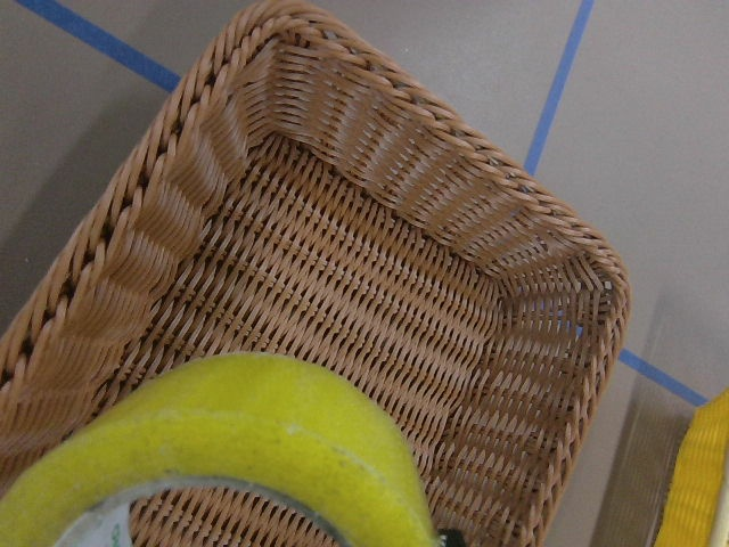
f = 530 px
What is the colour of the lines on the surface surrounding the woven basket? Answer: Blue
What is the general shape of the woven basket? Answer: Rectangular with rounded corners
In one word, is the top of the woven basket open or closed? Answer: Open
Checking: how far is the tape at column 229, row 423 from my camera right now? Reply in plain English. Answer: Seen from the camera, the tape at column 229, row 423 lies at a depth of 10.4 centimetres.
